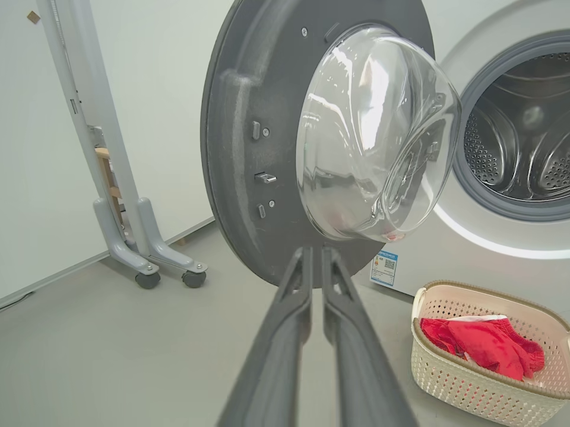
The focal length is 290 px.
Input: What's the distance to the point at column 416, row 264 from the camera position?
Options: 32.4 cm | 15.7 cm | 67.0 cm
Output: 67.0 cm
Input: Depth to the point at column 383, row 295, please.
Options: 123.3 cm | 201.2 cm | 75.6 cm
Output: 75.6 cm
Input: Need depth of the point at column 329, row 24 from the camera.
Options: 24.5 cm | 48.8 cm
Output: 24.5 cm
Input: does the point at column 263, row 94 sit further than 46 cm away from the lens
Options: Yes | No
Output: No
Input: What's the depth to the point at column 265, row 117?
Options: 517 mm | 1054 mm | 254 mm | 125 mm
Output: 254 mm
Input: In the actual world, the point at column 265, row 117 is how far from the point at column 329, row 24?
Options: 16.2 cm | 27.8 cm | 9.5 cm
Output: 9.5 cm
